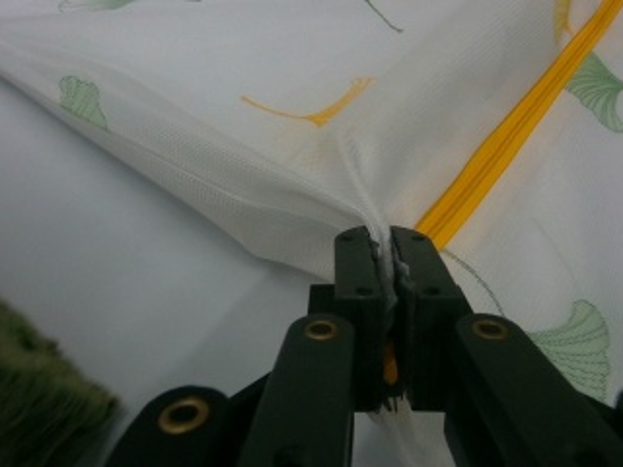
closer one? point x=530, y=353 / the orange zipper at x=505, y=137
a) point x=530, y=353
b) the orange zipper at x=505, y=137
Answer:
a
Which is nearer to us in this shot, point x=14, y=71 or point x=596, y=370?
a) point x=14, y=71
b) point x=596, y=370
Answer:
b
Point x=84, y=187 closer than 300 millimeters to the lens?
a) No
b) Yes
Answer:
b
Estimate depth: point x=261, y=253.
a) 217 millimeters
b) 40 millimeters
c) 124 millimeters
d) 70 millimeters
Answer:
c
What is the depth value of point x=466, y=63?
a) 64 millimeters
b) 39 millimeters
c) 103 millimeters
d) 168 millimeters
Answer:
d
Give me the range from the camera to point x=598, y=209.
a) 451 millimeters
b) 81 millimeters
c) 143 millimeters
d) 254 millimeters
Answer:
c
Please compute the straight-line distance between point x=598, y=209 and point x=530, y=353.
a) 165 millimeters
b) 112 millimeters
c) 358 millimeters
d) 243 millimeters
Answer:
b
